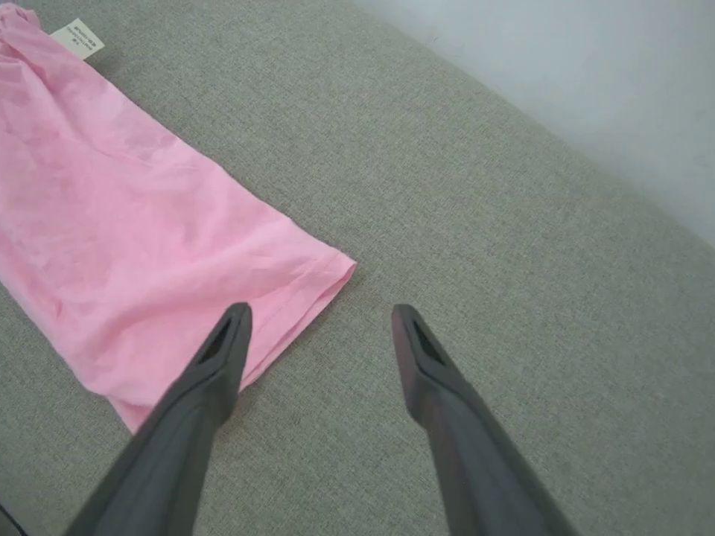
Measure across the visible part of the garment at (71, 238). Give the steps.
Actual size ≈ 15.0 cm
Edges: (20, 304), (160, 124)
Apparent size = √((160 - 20)² + (304 - 124)²) = 228 px
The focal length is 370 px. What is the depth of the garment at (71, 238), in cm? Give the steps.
Distance from the camera = focal length · actual size / apparent size = 370 · 15.0 / 228 = 24.3 cm
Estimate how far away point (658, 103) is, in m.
0.34
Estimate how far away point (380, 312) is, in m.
0.25
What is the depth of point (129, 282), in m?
0.22
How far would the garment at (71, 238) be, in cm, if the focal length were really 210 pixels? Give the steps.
Distance from the camera = focal length · actual size / apparent size = 210 · 15.0 / 228 = 13.8 cm
